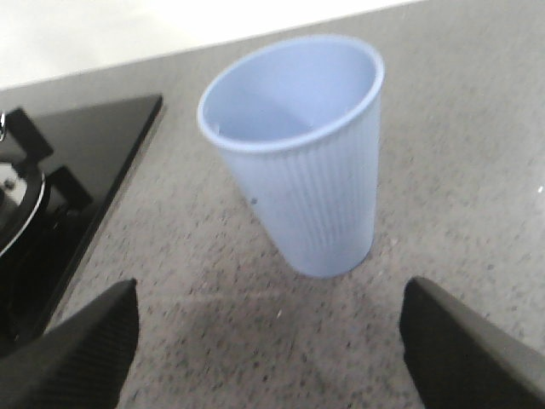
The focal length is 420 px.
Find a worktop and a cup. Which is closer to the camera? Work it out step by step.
Worktop: at (460, 128), depth: about 29.5 cm
Cup: at (298, 153), depth: about 16.0 cm
Depths: 16.0 < 29.5
Answer: cup
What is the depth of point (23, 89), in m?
0.569
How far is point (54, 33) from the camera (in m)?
0.514
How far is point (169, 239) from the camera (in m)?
0.293
